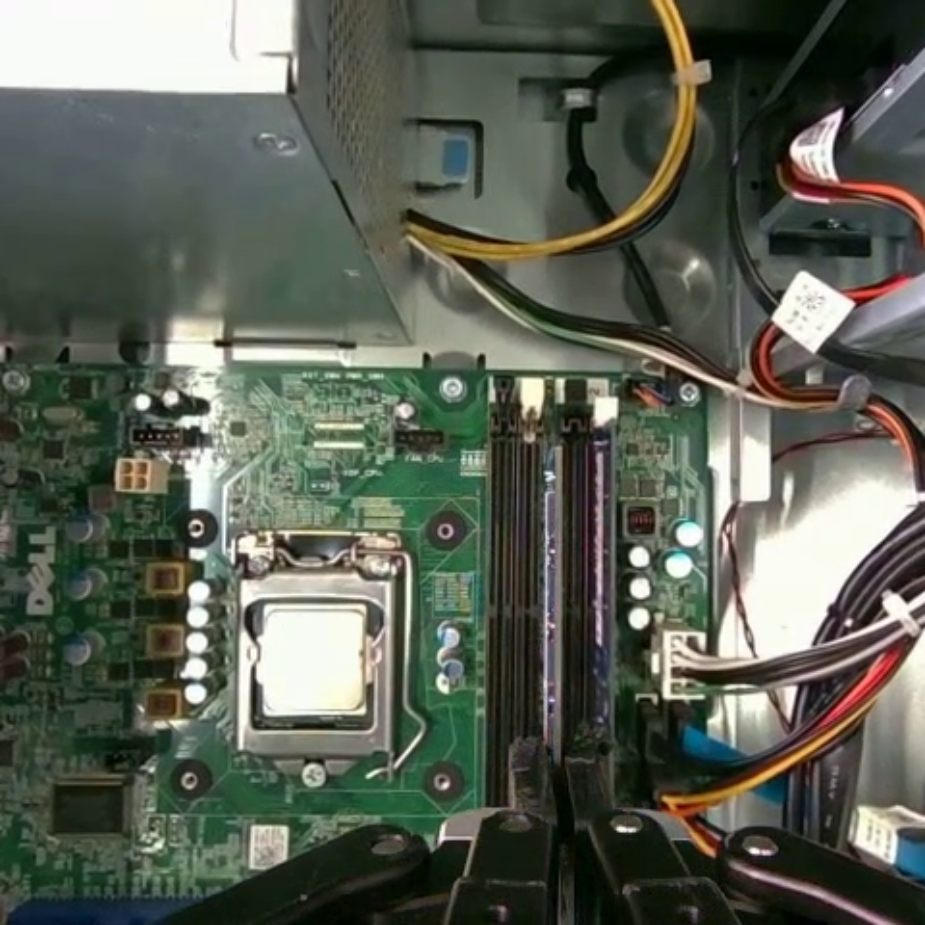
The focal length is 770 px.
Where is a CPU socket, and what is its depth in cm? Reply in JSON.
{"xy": [326, 598], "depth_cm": 22.6}
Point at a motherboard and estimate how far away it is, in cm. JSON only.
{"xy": [257, 611], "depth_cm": 22.6}
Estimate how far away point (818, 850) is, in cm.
10.1
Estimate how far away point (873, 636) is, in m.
0.179
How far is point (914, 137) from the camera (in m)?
0.181
